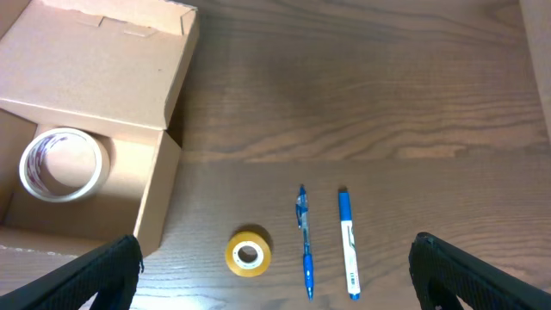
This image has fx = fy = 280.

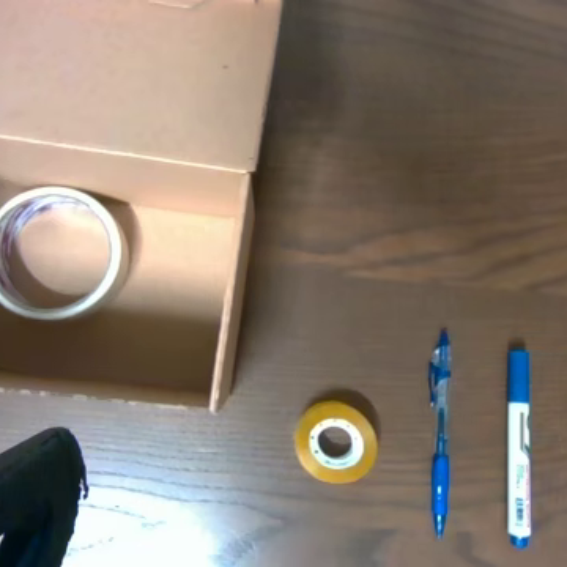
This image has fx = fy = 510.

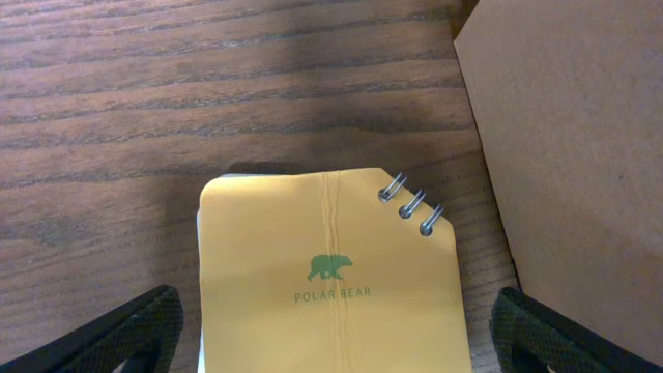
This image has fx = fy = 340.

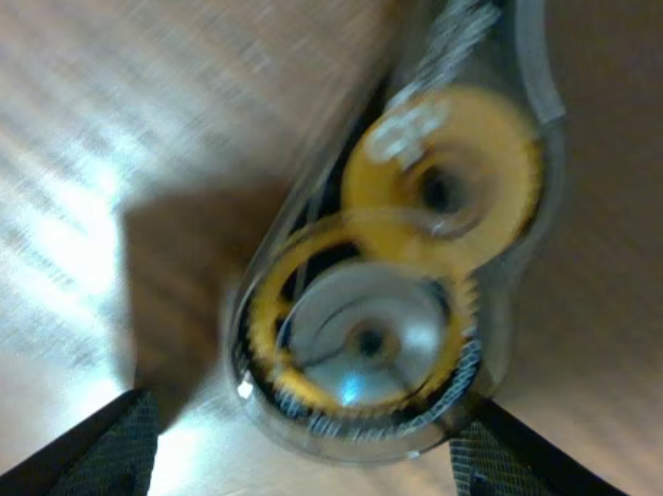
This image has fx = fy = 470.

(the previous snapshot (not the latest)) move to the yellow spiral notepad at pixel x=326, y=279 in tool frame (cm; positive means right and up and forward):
[0, 0, 1]
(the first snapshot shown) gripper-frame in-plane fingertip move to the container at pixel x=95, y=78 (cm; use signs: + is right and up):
[-19, 2]
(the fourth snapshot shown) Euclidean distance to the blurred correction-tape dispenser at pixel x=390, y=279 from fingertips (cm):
4
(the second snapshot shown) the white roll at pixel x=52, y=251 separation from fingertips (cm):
33
